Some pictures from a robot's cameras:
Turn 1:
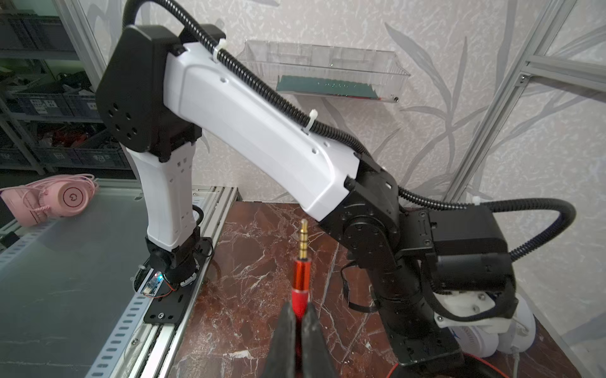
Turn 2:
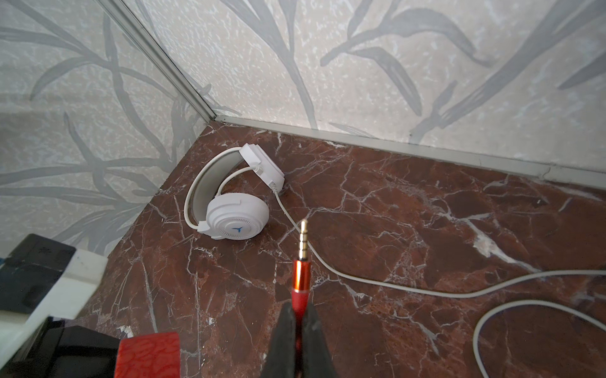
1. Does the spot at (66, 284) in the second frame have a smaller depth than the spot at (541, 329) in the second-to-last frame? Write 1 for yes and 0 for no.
1
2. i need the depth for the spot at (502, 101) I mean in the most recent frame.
26 cm.
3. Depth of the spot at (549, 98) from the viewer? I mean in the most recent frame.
23 cm.
